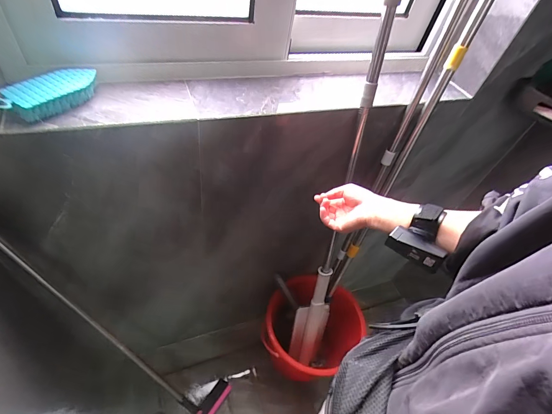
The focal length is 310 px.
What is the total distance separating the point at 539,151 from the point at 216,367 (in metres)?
1.28

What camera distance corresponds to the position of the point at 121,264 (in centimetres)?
68.5

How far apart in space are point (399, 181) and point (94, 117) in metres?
0.72

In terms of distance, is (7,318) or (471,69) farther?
(471,69)

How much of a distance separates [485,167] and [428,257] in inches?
28.24

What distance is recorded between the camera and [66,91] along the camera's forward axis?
43.6 centimetres

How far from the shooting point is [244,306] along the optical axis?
111.9cm

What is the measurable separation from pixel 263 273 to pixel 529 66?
0.83m

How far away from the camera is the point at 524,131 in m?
0.86

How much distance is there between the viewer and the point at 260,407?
1.06 meters

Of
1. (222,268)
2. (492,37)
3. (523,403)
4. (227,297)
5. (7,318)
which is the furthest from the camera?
(227,297)

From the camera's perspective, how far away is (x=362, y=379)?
353mm

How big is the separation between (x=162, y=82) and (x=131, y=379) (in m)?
0.95

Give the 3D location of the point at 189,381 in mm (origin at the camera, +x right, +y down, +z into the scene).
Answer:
(-321, 646, 1117)

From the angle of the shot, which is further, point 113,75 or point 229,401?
point 229,401

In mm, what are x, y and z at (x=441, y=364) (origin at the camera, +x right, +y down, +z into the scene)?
(139, 133, 262)

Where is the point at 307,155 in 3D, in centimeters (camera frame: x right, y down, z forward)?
(6.4, -10.5, 64.1)

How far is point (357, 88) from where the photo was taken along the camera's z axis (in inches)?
28.91

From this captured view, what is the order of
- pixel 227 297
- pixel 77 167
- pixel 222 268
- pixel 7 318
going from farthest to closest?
pixel 227 297, pixel 222 268, pixel 7 318, pixel 77 167

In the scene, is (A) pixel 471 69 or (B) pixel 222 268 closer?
(A) pixel 471 69

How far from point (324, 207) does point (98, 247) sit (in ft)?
1.53

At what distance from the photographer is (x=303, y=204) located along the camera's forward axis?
31.50 inches

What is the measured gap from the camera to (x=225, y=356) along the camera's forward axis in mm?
1153
